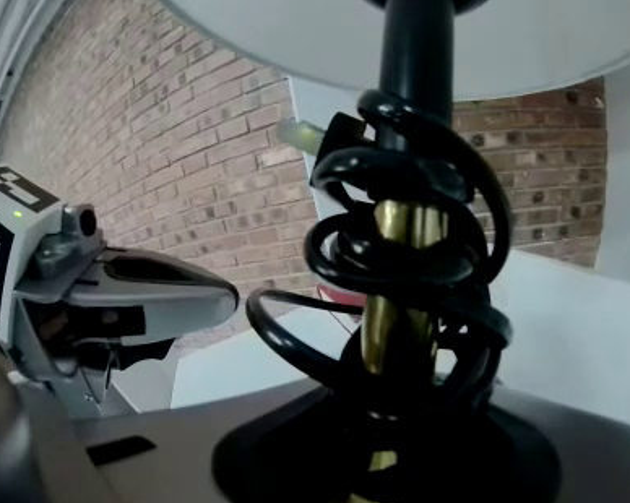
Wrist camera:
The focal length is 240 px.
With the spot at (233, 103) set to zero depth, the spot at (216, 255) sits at 0.238 metres.
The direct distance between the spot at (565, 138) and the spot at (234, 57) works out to 1.001 metres.
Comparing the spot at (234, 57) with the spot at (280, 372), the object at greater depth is the spot at (234, 57).
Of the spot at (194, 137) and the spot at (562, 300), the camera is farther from the spot at (194, 137).
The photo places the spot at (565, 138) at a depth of 0.409 metres.
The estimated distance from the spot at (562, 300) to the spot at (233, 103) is 0.938 metres.
